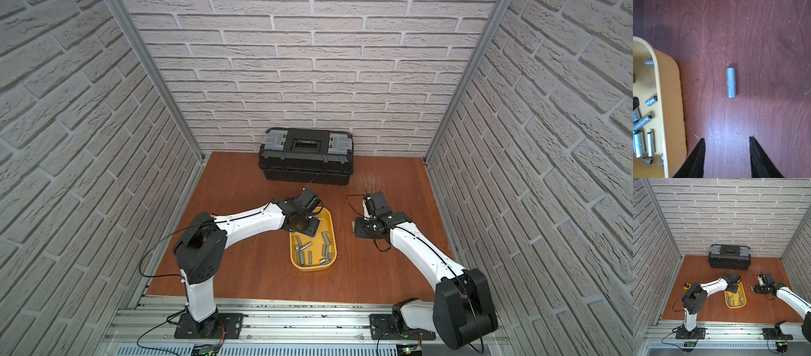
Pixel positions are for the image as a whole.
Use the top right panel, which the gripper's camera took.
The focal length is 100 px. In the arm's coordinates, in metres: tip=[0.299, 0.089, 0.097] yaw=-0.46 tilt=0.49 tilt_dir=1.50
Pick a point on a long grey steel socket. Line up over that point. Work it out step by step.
Long grey steel socket: at (730, 82)
Going straight down, the gripper lands at: (739, 117)
Error right in the picture ≈ -0.015 m
Error up in the picture ≈ 0.057 m
Picture right, in the arm's axes = (cos(yaw), sin(yaw)) = (cos(-0.46), sin(-0.46)) = (0.896, -0.444)
Picture up, in the arm's axes = (-sin(yaw), cos(yaw)) = (0.444, 0.896)
Move = error right × picture right + error up × picture up = -0.015 × (0.896, -0.444) + 0.057 × (0.444, 0.896) = (0.012, 0.058) m
Goal = tip + move = (0.299, 0.089) + (0.012, 0.058) = (0.311, 0.147) m
Length of the move = √(0.012² + 0.058²) = 0.059 m
Lined up before moving (within 0.02 m)? 0.059 ≥ 0.02, so no
